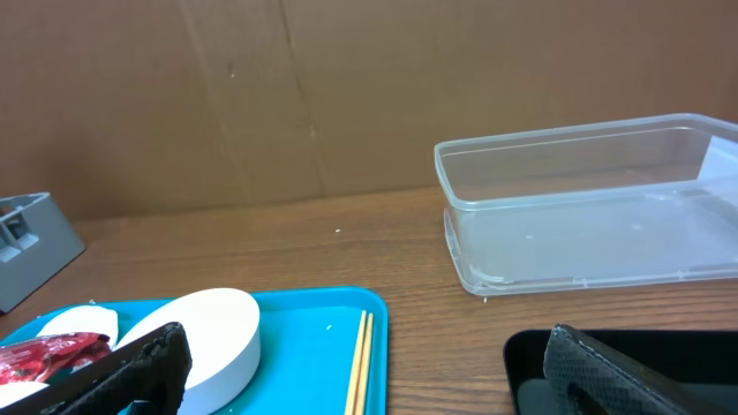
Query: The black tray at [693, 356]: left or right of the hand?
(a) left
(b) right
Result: b
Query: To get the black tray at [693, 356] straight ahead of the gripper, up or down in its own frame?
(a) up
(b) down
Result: b
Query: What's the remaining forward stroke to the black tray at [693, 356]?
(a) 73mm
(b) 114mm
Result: b
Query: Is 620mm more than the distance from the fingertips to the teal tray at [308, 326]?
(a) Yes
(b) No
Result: a
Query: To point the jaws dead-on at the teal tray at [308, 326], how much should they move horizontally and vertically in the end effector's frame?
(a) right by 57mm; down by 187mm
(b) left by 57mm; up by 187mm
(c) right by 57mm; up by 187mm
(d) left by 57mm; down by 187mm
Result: d
